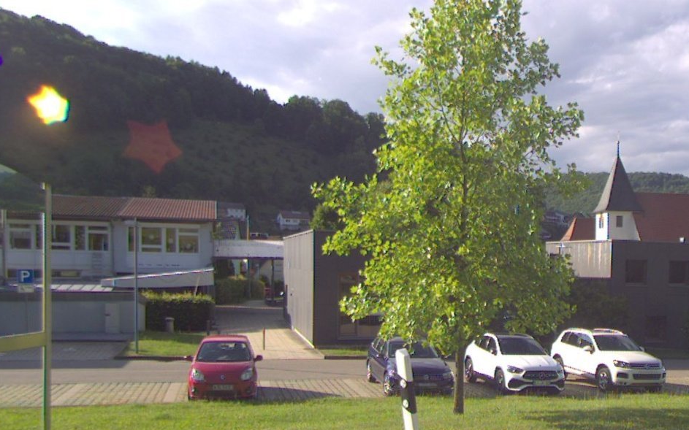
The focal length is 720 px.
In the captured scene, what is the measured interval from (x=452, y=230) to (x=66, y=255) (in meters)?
42.3

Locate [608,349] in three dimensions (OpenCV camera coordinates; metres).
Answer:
(7.85, 3.81, 20.39)

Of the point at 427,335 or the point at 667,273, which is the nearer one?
the point at 427,335

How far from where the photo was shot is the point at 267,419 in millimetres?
12286

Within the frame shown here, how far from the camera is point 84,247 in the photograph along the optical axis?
4962 centimetres

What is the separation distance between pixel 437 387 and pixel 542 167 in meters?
8.80

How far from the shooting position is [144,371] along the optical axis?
22.5 meters

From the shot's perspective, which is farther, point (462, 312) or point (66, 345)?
point (66, 345)

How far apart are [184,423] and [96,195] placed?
46.0 m

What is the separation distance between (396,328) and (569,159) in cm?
457

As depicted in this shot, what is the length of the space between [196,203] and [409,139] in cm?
4351

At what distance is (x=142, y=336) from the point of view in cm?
3054

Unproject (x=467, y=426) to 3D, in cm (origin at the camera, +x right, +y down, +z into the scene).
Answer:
(165, 276, 945)

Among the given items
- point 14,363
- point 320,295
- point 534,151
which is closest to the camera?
point 534,151

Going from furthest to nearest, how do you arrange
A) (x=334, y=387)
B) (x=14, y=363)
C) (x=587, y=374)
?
(x=14, y=363) → (x=587, y=374) → (x=334, y=387)

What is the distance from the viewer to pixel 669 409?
10.8 m

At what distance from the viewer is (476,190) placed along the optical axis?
11.7 metres

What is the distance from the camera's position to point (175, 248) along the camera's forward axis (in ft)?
166

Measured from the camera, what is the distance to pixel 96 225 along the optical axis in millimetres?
49763

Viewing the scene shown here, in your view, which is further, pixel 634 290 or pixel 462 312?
pixel 634 290

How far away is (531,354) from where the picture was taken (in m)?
19.5

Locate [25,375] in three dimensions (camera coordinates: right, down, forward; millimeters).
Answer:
(-8823, 4381, 21380)

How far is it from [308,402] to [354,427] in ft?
16.8
